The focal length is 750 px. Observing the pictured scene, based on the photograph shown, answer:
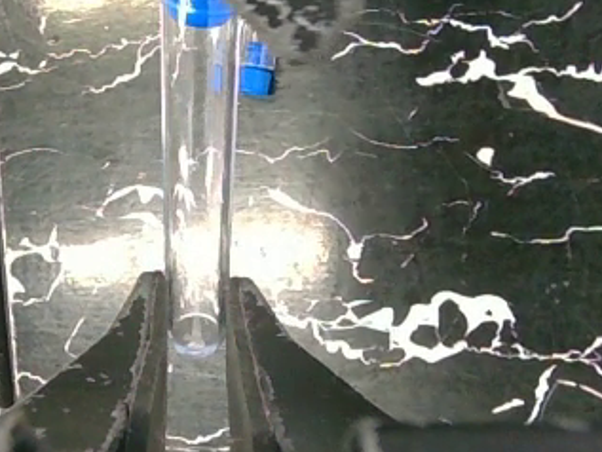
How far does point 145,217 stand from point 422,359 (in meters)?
0.12

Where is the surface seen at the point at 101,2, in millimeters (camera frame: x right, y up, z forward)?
(-80, 90, 288)

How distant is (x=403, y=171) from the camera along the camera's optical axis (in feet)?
0.91

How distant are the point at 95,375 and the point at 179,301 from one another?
0.05m

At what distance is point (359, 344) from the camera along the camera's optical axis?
0.29 meters

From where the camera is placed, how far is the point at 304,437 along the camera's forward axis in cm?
7.4

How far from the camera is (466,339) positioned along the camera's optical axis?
282 mm

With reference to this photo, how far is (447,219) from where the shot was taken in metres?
0.28

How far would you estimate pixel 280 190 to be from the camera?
0.29 metres

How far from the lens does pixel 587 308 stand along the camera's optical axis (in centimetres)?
27.4

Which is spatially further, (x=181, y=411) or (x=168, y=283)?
(x=181, y=411)

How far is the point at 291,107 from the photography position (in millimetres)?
282

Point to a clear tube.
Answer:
(200,168)

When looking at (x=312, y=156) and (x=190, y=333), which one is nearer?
(x=190, y=333)

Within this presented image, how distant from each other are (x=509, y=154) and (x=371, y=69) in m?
0.06

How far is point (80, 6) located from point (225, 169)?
0.644ft

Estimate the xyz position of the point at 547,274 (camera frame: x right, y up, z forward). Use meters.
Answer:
(0.086, -0.017, 0.275)
